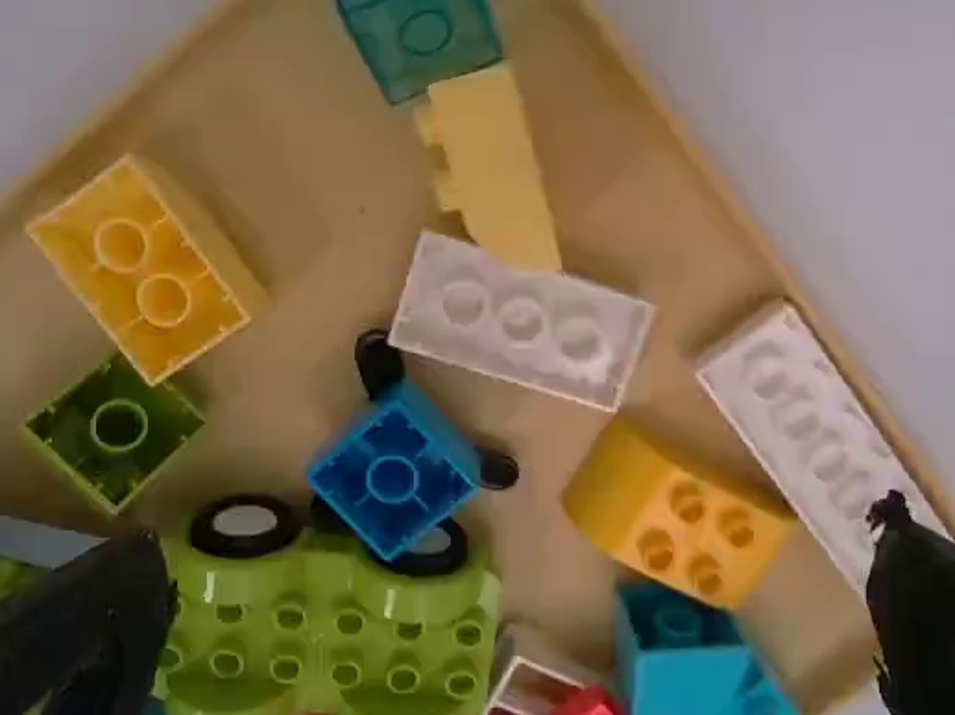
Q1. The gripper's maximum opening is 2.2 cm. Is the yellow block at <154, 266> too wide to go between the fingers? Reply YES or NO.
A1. YES

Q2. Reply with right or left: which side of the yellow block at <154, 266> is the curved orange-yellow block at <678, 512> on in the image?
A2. right

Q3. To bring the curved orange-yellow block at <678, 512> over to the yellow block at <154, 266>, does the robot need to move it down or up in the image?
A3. up

